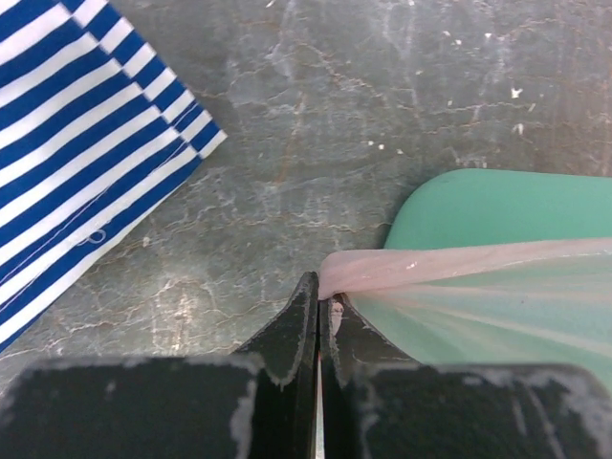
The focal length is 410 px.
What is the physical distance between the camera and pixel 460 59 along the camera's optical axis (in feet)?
0.749

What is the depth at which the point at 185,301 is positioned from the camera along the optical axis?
175mm

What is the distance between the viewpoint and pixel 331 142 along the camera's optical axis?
0.196 meters

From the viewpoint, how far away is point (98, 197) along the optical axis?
0.478 ft

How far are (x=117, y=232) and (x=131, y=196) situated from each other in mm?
14

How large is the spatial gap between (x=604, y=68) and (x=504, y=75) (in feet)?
0.435

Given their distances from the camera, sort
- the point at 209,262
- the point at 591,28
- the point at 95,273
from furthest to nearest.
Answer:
the point at 591,28 > the point at 209,262 > the point at 95,273

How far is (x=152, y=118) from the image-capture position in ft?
0.484

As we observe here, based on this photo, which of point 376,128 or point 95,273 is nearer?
point 95,273

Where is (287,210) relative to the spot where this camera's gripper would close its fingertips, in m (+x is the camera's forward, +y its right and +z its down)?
(0.042, -0.013, -0.028)

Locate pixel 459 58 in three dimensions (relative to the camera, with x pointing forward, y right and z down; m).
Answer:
(0.228, 0.087, -0.096)

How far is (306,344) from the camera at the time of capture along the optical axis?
0.087 m

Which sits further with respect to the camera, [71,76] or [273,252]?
[273,252]

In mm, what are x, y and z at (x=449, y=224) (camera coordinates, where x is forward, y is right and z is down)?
(192, 68, -2)

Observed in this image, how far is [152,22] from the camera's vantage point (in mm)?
147

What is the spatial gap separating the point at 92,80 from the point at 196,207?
57 millimetres

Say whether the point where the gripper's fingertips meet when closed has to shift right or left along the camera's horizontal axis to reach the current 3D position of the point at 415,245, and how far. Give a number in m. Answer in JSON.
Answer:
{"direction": "right", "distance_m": 0.050}

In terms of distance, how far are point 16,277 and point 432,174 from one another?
200 mm

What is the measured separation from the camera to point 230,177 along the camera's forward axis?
17.4 centimetres

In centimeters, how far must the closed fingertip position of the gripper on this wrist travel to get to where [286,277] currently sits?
5.3

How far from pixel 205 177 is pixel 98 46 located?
0.188 feet

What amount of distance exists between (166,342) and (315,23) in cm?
15.0

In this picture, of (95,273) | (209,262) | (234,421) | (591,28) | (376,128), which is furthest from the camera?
(591,28)

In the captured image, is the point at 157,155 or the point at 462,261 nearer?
the point at 157,155

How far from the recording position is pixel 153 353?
173 mm

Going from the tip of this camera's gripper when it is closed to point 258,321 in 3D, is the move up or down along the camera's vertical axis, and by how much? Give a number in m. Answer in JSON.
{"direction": "down", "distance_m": 0.025}

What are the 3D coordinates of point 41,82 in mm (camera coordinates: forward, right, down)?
(127, -79, -44)
